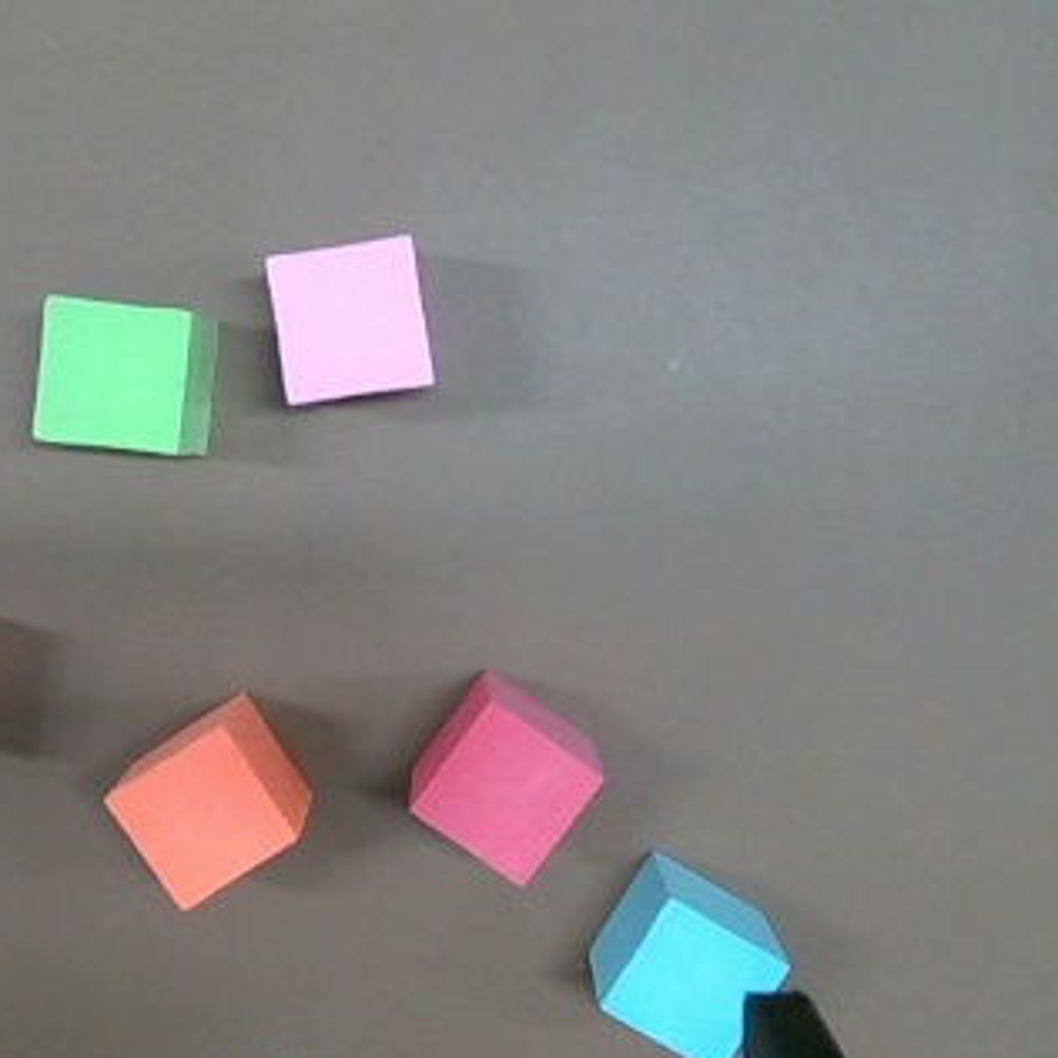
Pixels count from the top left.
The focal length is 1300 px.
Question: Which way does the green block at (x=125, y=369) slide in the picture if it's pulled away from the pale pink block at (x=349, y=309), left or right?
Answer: Left

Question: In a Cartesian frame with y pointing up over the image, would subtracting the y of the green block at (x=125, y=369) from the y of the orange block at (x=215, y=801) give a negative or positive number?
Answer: Negative

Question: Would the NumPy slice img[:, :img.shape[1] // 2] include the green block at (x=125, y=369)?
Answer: Yes

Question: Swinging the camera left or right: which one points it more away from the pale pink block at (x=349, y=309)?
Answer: Right

